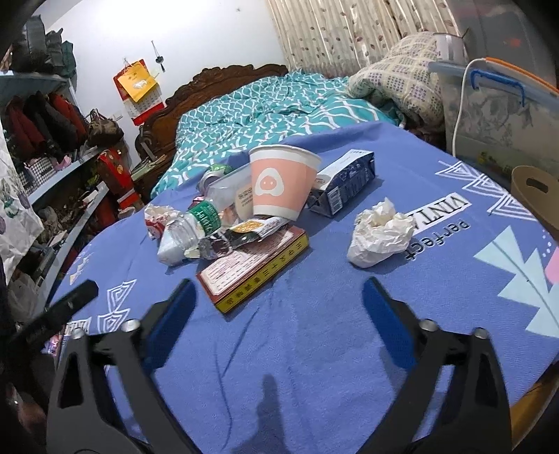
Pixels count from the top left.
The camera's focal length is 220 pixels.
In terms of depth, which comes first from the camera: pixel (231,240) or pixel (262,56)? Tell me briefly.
Of pixel (231,240) and pixel (262,56), nearest the camera position is pixel (231,240).

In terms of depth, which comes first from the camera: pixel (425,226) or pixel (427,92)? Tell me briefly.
Of pixel (425,226) and pixel (427,92), nearest the camera position is pixel (425,226).

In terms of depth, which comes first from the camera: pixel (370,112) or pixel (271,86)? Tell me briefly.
Of pixel (370,112) and pixel (271,86), nearest the camera position is pixel (370,112).

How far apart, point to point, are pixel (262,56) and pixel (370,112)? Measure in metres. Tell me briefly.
Going straight from pixel (262,56) to pixel (370,112) covers 1.975 m.

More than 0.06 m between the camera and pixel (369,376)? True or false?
True

